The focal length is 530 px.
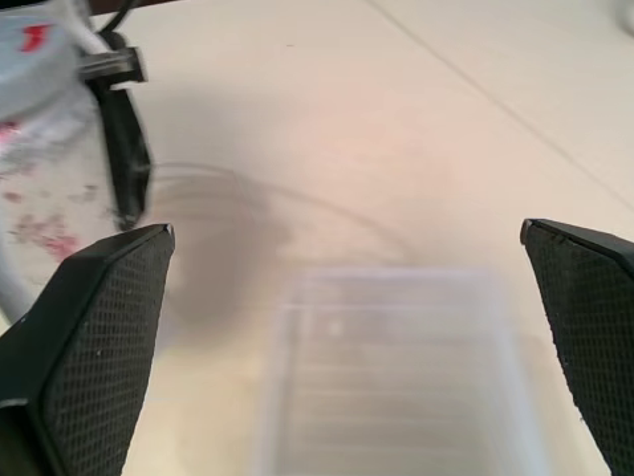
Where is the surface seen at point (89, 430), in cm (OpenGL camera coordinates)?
(-2.8, -2.4, -6.6)

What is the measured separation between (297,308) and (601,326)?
0.713 feet

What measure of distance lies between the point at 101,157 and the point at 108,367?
102mm

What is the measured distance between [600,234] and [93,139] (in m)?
0.130

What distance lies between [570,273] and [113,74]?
6.88 inches

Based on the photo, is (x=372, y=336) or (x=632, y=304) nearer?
(x=632, y=304)

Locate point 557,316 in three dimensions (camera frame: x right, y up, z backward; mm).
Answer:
(42, -13, -92)

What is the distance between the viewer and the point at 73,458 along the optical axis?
6.3cm

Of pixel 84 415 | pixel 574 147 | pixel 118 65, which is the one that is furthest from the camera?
pixel 574 147

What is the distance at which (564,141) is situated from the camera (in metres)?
0.388

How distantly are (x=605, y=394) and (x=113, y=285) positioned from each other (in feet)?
0.236

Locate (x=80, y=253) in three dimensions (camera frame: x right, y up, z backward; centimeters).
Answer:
(-3.7, -0.2, -8.1)

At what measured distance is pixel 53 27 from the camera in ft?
0.454

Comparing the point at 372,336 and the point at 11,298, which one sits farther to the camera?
the point at 372,336

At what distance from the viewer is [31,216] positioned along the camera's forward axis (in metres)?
0.141

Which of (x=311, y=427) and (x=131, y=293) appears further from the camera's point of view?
(x=311, y=427)

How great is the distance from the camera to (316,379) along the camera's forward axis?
25.4cm

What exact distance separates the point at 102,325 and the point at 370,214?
28.1cm

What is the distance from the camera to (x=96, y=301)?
6.8 centimetres

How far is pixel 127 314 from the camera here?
0.078m

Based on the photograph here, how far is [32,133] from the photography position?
5.15 inches

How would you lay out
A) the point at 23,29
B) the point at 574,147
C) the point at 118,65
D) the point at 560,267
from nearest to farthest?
the point at 560,267, the point at 23,29, the point at 118,65, the point at 574,147

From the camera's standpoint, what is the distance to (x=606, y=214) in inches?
12.90
